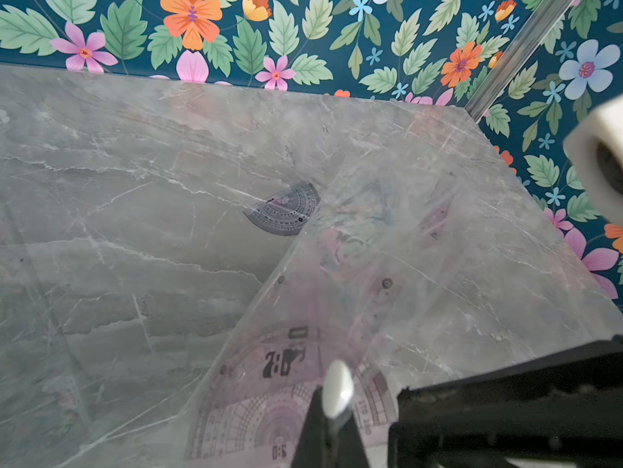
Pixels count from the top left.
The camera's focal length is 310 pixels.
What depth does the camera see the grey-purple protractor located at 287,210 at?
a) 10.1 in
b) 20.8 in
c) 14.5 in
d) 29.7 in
c)
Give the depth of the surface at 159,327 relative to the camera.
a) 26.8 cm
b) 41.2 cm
a)
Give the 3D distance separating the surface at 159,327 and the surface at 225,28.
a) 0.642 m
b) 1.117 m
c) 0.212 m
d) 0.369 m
d)
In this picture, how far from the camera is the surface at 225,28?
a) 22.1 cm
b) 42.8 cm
b)
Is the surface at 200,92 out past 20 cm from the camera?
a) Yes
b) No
a)
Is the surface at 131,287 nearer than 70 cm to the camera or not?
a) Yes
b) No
a)
